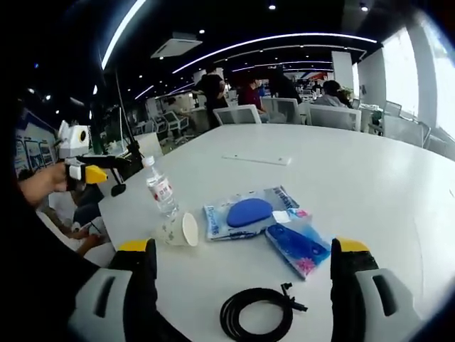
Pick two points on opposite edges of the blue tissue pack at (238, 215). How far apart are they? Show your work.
Actual size ≈ 22.1 cm
Opposite edges: (207, 223), (297, 203)
Size in pixels = √((297 − 207)² + (223 − 203)²) = 92 px
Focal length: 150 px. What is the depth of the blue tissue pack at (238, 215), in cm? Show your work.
Distance from the camera = focal length × actual size / size in pixels = 150 × 22.1 / 92 = 36.0 cm
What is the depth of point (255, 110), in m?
1.162
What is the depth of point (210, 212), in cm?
38.1
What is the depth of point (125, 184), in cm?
62.2
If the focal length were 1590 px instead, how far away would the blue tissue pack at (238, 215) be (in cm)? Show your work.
Distance from the camera = focal length × actual size / size in pixels = 1590 × 22.1 / 92 = 381.9 cm
